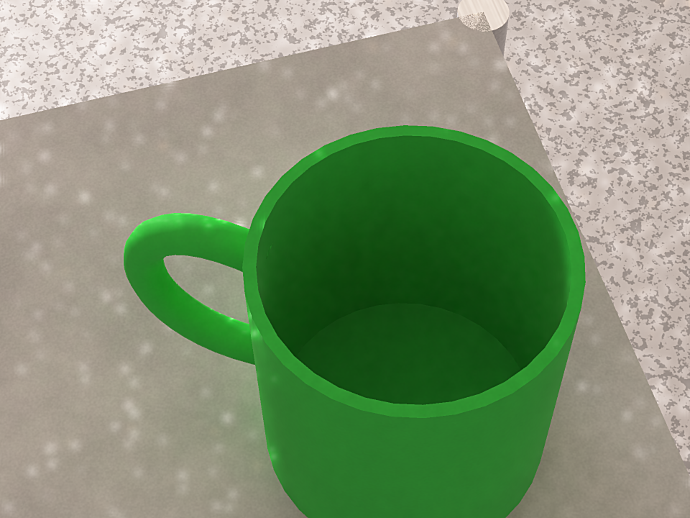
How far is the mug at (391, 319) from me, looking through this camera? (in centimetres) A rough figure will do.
39 cm
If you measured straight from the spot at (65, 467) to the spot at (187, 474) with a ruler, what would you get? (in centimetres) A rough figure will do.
3 cm
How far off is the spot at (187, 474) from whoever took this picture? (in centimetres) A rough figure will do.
37 cm
